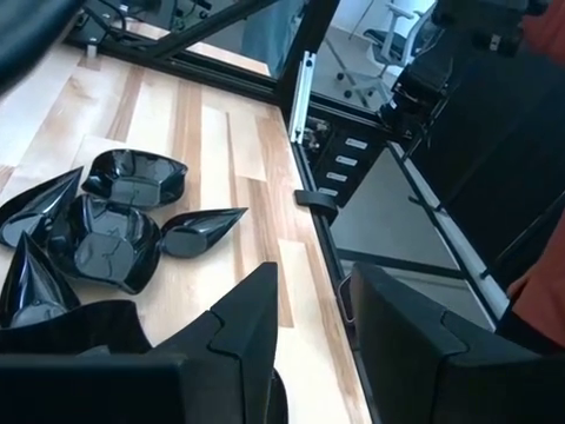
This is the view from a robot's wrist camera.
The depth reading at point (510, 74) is 2182mm.
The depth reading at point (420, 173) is 2762mm.
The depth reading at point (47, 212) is 314mm.
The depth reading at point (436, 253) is 2184mm.
